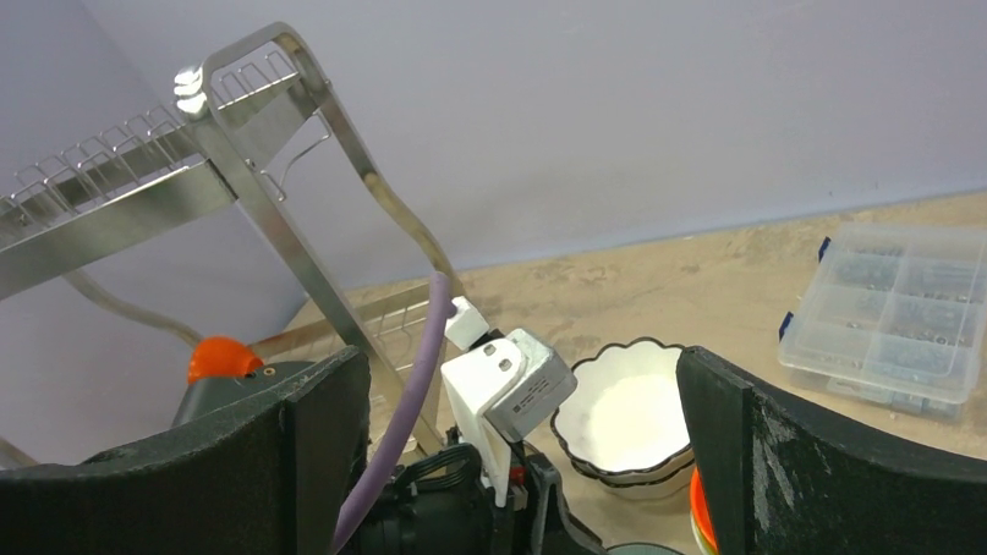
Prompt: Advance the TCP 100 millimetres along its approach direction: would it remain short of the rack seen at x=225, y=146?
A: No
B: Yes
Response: B

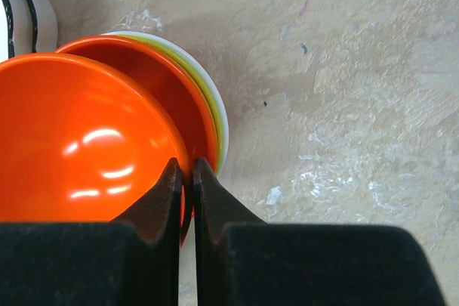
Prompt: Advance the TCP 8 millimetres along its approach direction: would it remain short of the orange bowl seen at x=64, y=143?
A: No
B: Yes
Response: B

